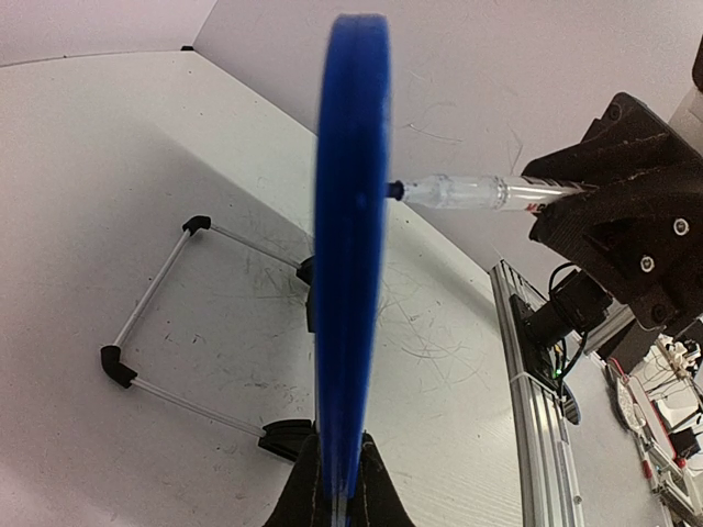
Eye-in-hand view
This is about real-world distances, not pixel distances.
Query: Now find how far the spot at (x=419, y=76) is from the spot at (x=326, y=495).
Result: Around 24.6 inches
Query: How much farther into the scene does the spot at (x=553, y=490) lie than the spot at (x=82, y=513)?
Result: Around 7.1 inches
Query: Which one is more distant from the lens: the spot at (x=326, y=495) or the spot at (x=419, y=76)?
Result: The spot at (x=419, y=76)
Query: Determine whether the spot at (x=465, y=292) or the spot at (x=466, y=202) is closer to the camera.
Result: The spot at (x=466, y=202)
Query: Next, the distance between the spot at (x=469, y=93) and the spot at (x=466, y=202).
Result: Around 22.6 inches
